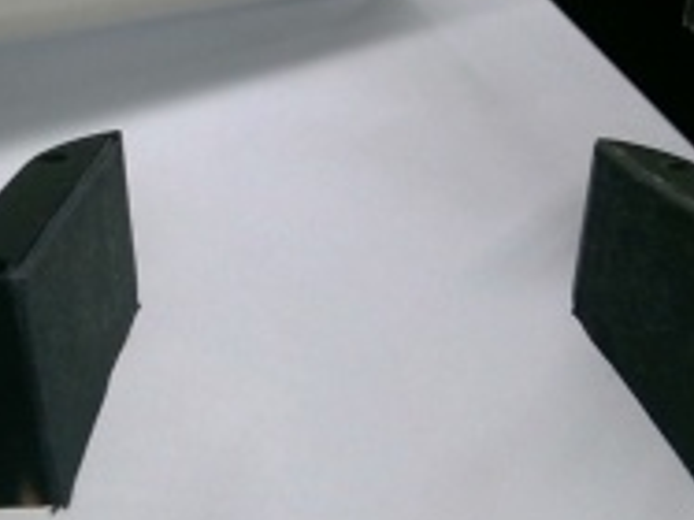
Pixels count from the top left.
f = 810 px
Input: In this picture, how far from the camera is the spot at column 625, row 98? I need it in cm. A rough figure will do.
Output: About 50 centimeters.
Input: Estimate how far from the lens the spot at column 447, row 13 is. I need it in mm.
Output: The spot at column 447, row 13 sits about 442 millimeters away.
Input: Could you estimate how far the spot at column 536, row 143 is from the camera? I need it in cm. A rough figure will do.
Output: About 41 centimeters.
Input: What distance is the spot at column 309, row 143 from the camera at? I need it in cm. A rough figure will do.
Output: Its depth is about 32 centimeters.
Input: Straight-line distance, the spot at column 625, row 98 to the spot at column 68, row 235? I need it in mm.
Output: Just about 467 millimeters.
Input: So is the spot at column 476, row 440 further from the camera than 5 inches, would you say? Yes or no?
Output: Yes.
